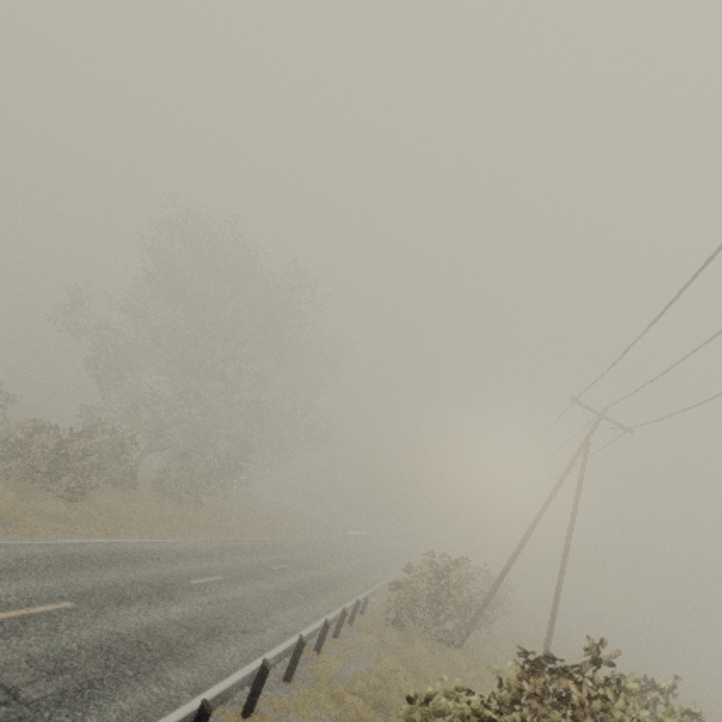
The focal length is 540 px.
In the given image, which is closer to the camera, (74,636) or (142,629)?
(74,636)

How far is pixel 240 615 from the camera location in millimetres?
14475

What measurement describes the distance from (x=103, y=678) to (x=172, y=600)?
17.2 feet

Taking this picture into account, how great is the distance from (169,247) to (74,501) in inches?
708

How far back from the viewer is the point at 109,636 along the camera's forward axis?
10070 millimetres

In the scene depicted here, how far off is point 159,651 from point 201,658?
920 millimetres

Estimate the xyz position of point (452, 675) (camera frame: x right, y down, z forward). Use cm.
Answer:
(283, 975, 1551)

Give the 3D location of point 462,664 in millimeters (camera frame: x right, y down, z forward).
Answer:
(3652, 10960, 18052)

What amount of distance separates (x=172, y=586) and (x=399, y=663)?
23.9 ft

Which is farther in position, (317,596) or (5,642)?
(317,596)

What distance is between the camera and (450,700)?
265 inches

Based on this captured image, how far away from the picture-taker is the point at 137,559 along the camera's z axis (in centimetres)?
1636

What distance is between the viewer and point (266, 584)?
1923 centimetres

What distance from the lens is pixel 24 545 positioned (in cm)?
1402

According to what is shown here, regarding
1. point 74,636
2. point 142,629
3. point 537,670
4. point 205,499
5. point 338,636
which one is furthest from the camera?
point 205,499

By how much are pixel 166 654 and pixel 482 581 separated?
26.7 meters

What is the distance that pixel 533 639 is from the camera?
31.9m

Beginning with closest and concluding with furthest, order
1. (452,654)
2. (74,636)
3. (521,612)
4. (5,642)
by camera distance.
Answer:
(5,642) < (74,636) < (452,654) < (521,612)

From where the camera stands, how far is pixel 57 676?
8.00m

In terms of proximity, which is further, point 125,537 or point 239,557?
point 239,557
